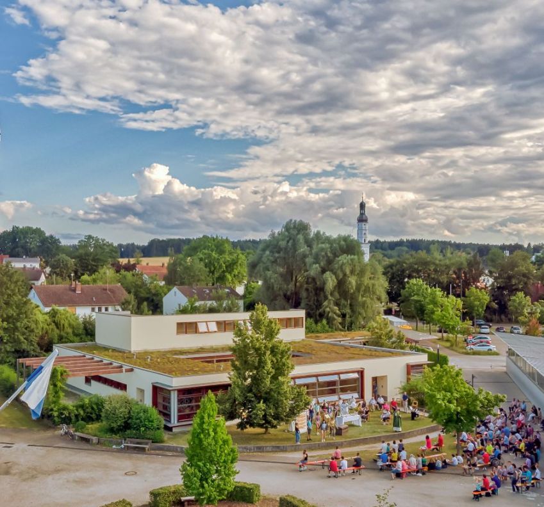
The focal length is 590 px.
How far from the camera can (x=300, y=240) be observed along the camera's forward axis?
5653 centimetres

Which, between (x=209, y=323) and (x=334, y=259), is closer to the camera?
(x=209, y=323)

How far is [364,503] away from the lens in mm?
17578

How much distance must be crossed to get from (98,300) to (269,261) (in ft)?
81.5

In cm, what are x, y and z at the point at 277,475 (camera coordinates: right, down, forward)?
(18, 780, 2055)

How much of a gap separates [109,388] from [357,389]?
1369 centimetres

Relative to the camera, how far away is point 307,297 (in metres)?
54.7

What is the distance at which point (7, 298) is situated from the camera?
4109cm

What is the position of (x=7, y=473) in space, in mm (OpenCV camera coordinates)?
(-9375, 7797, 20781)

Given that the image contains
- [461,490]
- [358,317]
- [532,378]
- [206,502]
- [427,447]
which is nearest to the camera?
[206,502]

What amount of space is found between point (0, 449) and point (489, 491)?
61.6ft

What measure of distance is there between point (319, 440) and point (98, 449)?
30.4 ft

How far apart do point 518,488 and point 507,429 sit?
5.65 meters

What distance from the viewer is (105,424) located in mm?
25875

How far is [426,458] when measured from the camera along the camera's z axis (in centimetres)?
2169

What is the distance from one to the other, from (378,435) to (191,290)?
1832 inches

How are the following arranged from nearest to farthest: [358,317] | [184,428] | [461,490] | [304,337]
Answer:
[461,490], [184,428], [304,337], [358,317]

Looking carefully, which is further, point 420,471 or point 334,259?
point 334,259

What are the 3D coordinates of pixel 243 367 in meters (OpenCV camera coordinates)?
(-1.26, 5.01, 25.72)

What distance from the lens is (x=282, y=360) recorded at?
2592 cm

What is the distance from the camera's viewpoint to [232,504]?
16.9m

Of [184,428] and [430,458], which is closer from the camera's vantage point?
[430,458]

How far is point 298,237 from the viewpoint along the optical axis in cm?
5694
